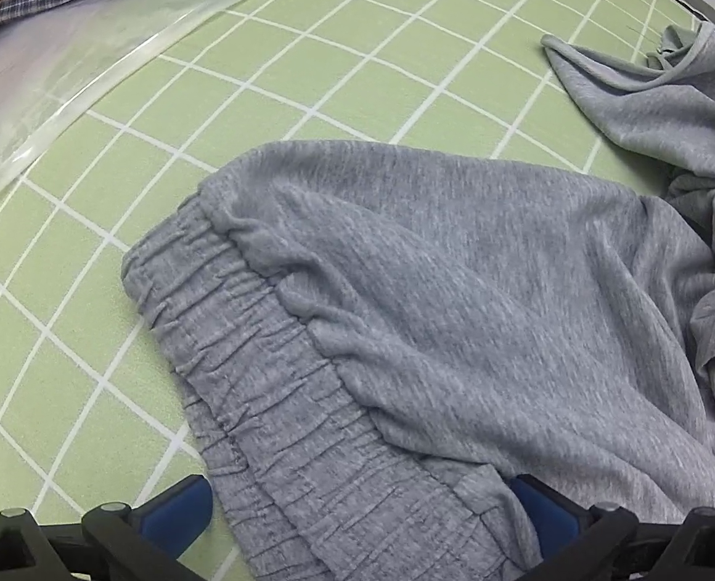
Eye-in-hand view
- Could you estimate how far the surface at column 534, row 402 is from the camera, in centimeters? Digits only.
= 13.9
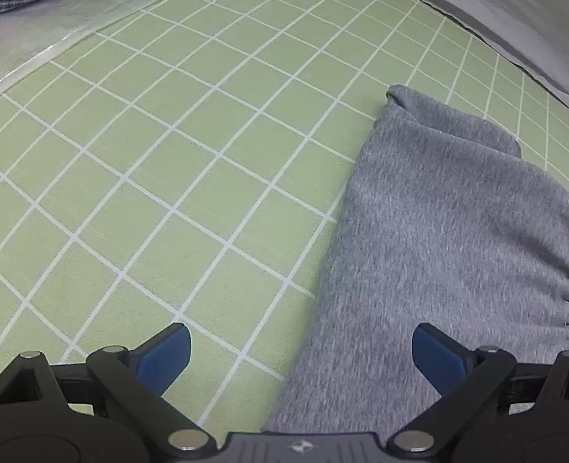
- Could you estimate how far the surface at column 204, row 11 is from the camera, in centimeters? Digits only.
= 29.7
